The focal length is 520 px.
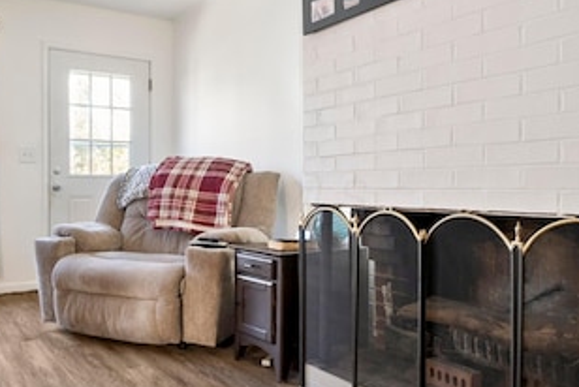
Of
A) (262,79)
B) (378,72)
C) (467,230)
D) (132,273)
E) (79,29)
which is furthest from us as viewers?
(79,29)

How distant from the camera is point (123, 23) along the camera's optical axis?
4.50 meters

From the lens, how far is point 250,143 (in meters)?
3.75

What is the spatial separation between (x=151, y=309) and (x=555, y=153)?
198 cm

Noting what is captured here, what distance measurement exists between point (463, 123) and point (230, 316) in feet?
5.35

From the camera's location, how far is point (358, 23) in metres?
1.99

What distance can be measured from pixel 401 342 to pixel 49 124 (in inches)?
137

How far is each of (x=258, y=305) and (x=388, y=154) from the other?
97 cm

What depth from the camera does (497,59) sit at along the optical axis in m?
1.53

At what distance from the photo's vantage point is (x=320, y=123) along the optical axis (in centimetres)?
217

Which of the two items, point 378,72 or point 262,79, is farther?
point 262,79

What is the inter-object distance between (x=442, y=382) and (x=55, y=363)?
70.0 inches

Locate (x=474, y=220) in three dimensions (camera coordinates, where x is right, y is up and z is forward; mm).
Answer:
(519, -78, 1539)

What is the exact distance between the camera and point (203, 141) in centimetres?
429

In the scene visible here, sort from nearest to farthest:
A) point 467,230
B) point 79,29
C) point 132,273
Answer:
point 467,230 < point 132,273 < point 79,29

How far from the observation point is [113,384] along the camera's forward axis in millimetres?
2175

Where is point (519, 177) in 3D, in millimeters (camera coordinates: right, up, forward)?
(615, 43, 1474)

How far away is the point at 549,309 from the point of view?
1.39 metres

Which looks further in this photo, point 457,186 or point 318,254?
point 318,254

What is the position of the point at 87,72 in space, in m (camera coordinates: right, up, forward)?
(-1.74, 1.04, 4.33)

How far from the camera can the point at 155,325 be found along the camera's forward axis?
2.62 meters

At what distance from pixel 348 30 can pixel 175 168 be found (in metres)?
1.83
